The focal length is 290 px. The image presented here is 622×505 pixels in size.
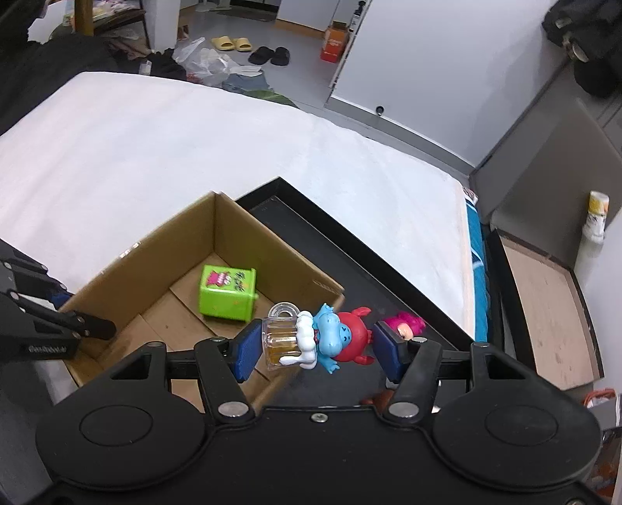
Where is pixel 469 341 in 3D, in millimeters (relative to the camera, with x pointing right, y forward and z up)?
(199, 336, -113)

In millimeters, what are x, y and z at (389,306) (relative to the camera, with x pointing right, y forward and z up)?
(91, 365, -66)

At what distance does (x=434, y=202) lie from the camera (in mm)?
501

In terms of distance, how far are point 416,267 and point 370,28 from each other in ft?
4.103

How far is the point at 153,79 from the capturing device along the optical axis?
1.579 ft

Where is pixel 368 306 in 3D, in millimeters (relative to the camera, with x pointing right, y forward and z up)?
(62, 357, -63)

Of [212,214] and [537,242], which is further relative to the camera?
[537,242]

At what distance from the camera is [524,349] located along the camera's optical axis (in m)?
0.385

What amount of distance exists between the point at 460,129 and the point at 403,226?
1266mm

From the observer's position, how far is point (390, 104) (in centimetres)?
134.8

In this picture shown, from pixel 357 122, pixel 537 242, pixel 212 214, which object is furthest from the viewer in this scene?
pixel 357 122

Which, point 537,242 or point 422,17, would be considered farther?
point 422,17

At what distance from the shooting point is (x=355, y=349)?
0.421ft

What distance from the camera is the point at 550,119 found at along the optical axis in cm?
88.5

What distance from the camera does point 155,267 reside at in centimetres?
23.5

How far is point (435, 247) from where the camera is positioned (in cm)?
44.2

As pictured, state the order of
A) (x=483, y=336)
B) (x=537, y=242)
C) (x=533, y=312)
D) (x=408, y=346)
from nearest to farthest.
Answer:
1. (x=408, y=346)
2. (x=483, y=336)
3. (x=533, y=312)
4. (x=537, y=242)

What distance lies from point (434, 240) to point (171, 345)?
0.406 metres

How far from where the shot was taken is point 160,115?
1.399ft

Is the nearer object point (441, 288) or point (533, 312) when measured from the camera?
point (441, 288)

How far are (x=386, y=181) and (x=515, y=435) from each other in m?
0.490

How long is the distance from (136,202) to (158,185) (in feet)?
0.136

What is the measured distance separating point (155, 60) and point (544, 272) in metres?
2.030
